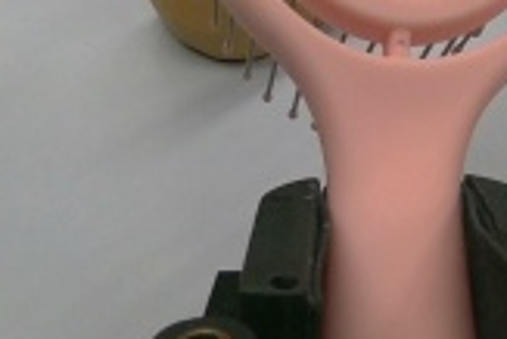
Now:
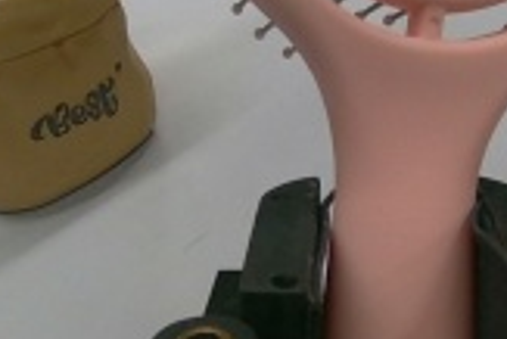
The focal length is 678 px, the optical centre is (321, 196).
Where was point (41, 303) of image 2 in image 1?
[283, 134]
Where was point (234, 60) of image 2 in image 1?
out of view
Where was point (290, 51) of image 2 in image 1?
out of view
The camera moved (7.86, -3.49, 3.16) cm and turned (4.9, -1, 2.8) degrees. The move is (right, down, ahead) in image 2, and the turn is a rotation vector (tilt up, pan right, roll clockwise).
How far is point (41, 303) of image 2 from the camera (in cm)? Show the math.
Match in image 1: (283, 134)
Lens distortion: small
With the camera's turn undone = (283, 134) rotated by (-4.9, 1, -2.8) degrees = (293, 194)
Shift in x = 293 - 41 = 252 px
Pixels from centre = 293 - 321 = -28 px
Depth = (focal length × move right - pixels from centre × move ahead) / shift = (678 × 7.86 - (-28) × 3.16) / 252 = (5329.08 - (-88.48)) / 252 = 5417.56 / 252 = 21.5 cm
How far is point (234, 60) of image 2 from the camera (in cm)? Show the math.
Match in image 1: out of view, so can't triangulate
Depth ≈ 31.1 cm
